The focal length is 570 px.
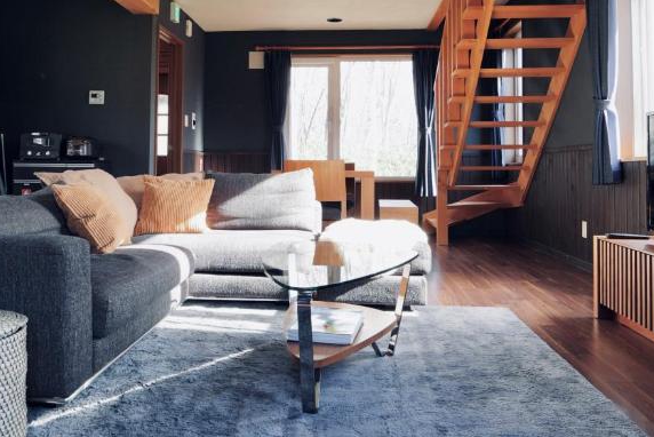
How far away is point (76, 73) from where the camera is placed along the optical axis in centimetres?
538

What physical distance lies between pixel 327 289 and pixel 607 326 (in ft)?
5.91

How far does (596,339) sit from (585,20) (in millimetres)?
2702

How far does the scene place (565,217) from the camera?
17.0ft

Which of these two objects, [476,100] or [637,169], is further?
[476,100]

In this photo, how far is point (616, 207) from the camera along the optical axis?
418 cm

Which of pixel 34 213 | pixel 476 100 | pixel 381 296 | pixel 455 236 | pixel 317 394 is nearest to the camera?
pixel 317 394

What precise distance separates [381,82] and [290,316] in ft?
18.6

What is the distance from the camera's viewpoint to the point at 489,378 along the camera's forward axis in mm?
2303

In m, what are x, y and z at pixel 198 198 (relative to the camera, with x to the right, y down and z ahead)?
(-0.80, -0.13, 3.54)

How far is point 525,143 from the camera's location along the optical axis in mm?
6112

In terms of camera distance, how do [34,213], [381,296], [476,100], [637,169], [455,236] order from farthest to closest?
1. [455,236]
2. [476,100]
3. [637,169]
4. [381,296]
5. [34,213]

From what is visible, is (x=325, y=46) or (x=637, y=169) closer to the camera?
(x=637, y=169)

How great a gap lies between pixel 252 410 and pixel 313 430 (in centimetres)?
25

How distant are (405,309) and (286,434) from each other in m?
1.55

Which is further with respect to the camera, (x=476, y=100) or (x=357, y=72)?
(x=357, y=72)

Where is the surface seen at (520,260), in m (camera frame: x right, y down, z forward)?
(1.69, 0.34, 5.20)

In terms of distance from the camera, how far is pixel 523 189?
19.5 ft

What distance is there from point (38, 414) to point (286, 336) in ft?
2.82

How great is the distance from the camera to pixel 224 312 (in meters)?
3.13

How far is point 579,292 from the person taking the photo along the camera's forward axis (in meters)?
3.90

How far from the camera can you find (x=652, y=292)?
2763 millimetres

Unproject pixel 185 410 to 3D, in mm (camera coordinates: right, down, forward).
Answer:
(-468, 619, 1949)
